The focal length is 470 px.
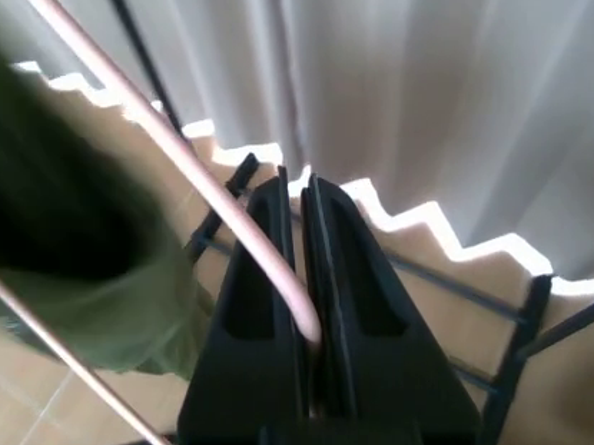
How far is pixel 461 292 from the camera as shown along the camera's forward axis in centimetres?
103.6

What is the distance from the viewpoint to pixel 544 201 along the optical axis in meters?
0.832

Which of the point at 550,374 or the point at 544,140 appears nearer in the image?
the point at 544,140

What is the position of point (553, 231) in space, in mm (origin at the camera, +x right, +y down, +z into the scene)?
(473, 16, 902)

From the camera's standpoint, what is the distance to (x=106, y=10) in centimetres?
77.6

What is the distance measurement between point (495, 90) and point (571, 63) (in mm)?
97

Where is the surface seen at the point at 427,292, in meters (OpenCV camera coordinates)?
(0.281, 0.153, 1.046)

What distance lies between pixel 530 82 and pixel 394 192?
41.4cm

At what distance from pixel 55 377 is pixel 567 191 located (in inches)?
45.95

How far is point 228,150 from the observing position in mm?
1049

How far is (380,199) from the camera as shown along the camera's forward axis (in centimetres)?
104.7

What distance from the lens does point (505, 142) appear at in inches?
28.72

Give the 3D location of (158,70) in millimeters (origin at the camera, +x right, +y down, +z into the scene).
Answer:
(-276, -302, 909)

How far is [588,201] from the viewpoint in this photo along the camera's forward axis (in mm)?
788

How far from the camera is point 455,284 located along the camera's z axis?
1039 millimetres

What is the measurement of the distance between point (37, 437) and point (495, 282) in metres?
1.106

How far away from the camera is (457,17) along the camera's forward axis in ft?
1.831

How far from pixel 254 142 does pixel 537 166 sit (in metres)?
0.534

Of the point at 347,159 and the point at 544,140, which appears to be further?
the point at 347,159

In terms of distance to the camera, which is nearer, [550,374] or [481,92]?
[481,92]

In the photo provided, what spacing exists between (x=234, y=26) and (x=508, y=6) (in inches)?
14.65
